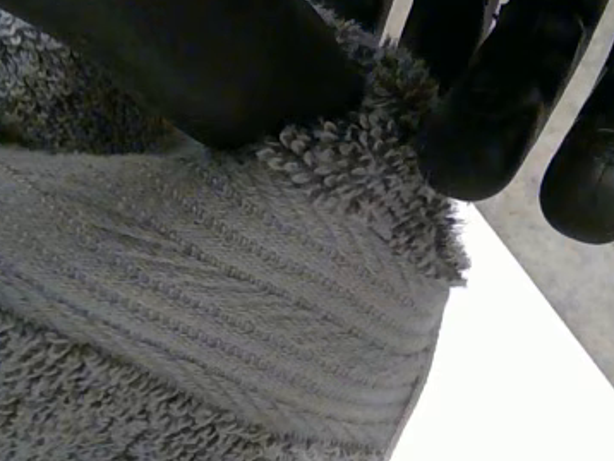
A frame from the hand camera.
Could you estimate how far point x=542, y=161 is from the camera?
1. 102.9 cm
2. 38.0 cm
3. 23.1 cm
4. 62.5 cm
4
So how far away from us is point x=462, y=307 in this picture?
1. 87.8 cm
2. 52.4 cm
2
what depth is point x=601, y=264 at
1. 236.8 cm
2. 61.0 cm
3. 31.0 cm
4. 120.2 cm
2
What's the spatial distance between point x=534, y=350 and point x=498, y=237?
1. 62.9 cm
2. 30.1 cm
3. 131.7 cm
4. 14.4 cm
4
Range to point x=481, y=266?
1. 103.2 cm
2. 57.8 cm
2
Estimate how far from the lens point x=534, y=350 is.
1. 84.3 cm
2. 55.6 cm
2
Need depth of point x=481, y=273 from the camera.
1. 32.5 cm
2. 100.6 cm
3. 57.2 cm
3
